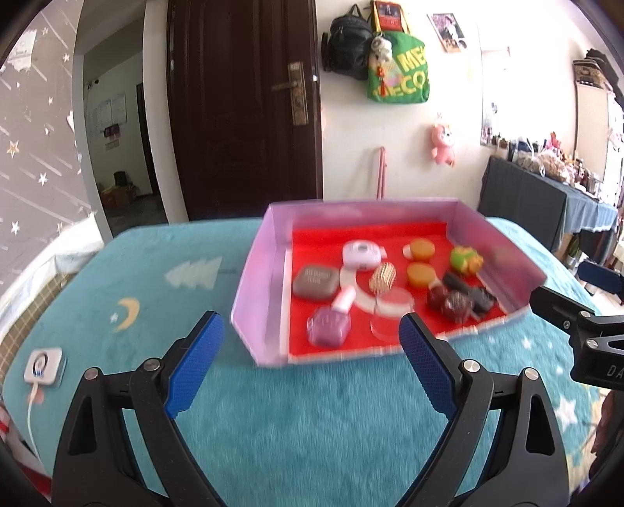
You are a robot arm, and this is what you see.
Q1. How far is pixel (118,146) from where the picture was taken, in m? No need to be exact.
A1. approximately 2.83 m

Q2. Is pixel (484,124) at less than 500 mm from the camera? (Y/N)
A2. N

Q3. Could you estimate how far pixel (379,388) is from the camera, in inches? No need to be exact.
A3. approximately 7 in

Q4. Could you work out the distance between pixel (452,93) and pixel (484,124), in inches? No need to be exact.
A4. approximately 12 in

